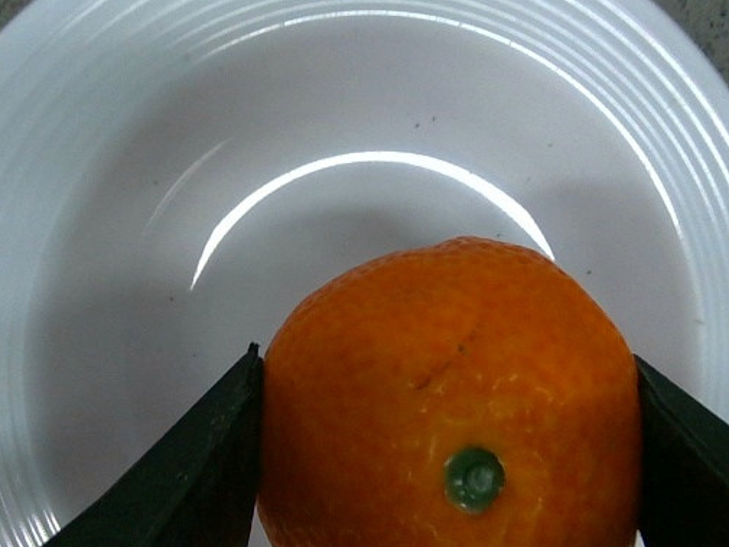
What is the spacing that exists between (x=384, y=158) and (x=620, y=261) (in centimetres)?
6.8

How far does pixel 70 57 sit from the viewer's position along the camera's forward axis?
0.123 meters

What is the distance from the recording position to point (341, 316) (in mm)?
87

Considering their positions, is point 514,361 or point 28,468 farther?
point 28,468

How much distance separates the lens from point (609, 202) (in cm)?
14.8

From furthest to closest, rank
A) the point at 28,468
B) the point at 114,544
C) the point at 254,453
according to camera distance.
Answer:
the point at 28,468, the point at 254,453, the point at 114,544

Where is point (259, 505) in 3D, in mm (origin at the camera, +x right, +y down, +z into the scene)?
(-17, 38, 94)

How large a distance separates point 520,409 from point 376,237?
0.084 metres

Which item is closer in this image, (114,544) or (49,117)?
(114,544)

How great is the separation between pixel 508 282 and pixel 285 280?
7.5cm

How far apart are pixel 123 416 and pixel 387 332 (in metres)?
0.085

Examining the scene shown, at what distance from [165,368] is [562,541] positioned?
10.3cm

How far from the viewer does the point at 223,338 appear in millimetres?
147

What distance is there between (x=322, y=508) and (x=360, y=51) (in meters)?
0.107

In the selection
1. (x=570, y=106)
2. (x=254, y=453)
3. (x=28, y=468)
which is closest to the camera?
(x=254, y=453)

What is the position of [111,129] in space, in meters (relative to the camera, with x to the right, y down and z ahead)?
(-0.055, -0.032, 0.127)

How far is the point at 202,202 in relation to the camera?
0.476 feet

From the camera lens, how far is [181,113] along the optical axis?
0.439 feet

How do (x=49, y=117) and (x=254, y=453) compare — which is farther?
(x=49, y=117)

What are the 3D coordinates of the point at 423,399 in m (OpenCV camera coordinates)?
(0.008, 0.017, 0.076)

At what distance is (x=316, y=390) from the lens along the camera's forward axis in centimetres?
8.3

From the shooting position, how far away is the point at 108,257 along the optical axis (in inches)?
5.27

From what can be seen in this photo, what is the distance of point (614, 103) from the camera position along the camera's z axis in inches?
5.59
